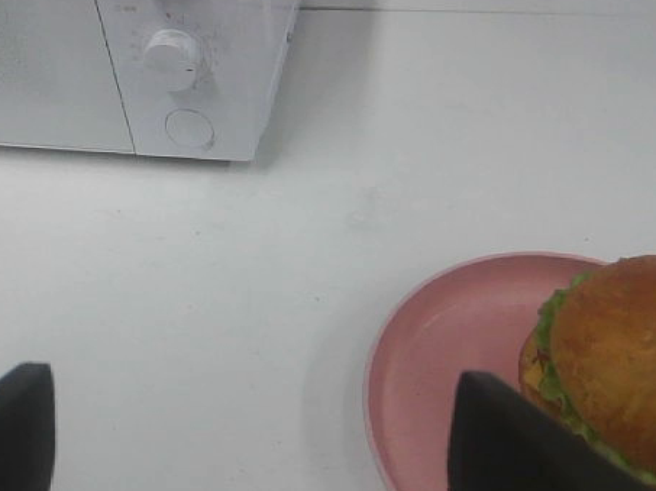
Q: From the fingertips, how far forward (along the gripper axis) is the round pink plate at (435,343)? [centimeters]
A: 26.6 cm.
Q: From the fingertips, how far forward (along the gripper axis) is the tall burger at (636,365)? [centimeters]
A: 16.1 cm.
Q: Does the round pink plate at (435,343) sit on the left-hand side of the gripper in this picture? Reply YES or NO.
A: NO.
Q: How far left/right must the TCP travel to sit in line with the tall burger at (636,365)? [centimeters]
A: Right 16.1 cm.
